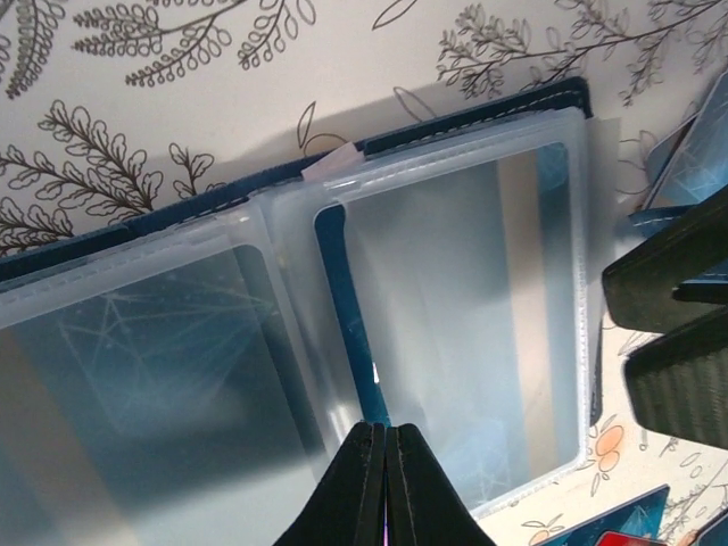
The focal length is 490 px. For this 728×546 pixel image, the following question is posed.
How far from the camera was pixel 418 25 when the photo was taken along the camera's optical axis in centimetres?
9.4

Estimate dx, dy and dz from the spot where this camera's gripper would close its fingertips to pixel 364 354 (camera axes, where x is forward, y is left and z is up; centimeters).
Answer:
(0.5, 0.5, 1.8)

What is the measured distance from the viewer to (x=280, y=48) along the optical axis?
0.281ft

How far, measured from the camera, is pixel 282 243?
3.49 inches

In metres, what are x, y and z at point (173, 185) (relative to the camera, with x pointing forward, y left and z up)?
(0.086, 0.033, 0.015)

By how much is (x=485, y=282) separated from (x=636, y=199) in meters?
0.061

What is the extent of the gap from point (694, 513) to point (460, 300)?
0.642ft

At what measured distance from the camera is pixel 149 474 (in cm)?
9.5

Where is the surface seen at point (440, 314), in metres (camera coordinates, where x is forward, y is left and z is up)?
(0.103, -0.016, -0.009)

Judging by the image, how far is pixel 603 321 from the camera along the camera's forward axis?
14.4cm

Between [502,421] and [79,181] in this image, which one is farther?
[502,421]

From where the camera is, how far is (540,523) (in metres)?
0.166

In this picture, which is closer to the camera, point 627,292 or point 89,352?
point 89,352

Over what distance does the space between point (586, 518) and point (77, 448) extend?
6.67 inches

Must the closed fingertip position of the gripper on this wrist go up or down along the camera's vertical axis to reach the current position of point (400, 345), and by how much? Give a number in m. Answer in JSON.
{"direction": "up", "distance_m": 0.019}

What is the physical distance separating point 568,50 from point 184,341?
10.2 centimetres

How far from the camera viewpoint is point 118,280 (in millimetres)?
82

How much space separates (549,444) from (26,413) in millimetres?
115

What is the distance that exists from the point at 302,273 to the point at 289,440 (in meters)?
0.037

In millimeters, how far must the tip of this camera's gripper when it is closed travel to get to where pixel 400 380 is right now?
15

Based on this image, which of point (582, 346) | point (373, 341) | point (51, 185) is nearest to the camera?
point (51, 185)

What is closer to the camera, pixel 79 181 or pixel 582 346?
pixel 79 181

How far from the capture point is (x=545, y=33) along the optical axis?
0.346 feet

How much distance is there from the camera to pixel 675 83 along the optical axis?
0.125 meters

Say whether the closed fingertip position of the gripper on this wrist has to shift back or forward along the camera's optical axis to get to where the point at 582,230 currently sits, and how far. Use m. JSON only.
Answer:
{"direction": "forward", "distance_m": 0.024}

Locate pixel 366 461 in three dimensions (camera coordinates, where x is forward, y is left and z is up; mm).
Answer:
(76, 0, -29)

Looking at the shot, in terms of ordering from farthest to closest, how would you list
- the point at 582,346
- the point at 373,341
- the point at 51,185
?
1. the point at 582,346
2. the point at 373,341
3. the point at 51,185
